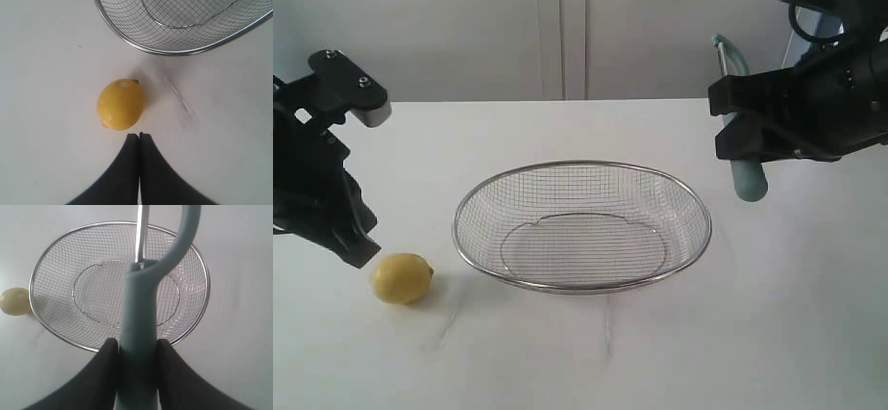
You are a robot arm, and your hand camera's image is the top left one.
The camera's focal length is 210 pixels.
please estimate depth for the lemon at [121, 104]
Approximately 23.6 centimetres
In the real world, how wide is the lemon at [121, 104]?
Approximately 6.0 centimetres
